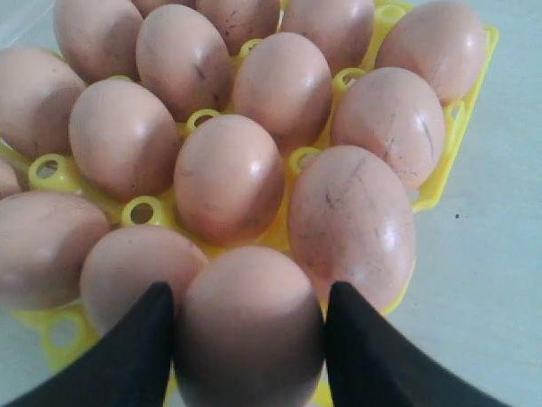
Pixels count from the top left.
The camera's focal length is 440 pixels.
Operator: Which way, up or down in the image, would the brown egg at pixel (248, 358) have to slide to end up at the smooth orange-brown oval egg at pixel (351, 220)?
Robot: up
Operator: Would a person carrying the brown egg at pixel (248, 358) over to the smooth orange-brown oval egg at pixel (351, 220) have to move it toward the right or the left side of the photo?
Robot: right
